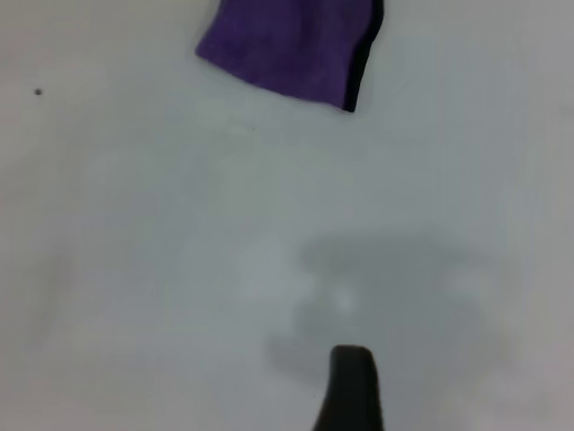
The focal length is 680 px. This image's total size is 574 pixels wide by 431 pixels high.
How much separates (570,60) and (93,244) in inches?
14.12

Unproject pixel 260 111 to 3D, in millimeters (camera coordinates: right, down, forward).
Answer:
(-19, -74, 480)

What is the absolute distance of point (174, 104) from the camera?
1.577 feet

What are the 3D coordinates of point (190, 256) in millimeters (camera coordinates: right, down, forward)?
(-67, 29, 469)

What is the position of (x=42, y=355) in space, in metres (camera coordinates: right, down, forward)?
(-0.166, 0.096, 0.462)

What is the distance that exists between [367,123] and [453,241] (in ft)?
0.33

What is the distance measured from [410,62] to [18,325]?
12.94 inches

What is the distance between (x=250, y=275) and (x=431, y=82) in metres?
0.19

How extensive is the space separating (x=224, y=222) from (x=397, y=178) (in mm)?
125

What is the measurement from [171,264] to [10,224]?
0.378 feet

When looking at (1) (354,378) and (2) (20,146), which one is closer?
(1) (354,378)

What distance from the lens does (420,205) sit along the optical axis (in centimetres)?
47.4

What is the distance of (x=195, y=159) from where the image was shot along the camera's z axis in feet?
1.56

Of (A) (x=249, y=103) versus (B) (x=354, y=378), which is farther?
(A) (x=249, y=103)

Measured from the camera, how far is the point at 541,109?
1.579 feet

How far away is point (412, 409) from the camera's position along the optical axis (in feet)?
1.51

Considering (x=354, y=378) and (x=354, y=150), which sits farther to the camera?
(x=354, y=150)

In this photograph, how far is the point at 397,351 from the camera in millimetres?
464

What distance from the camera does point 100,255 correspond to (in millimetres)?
469

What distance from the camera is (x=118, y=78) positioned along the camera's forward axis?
0.48m

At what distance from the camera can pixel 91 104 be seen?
1.577ft
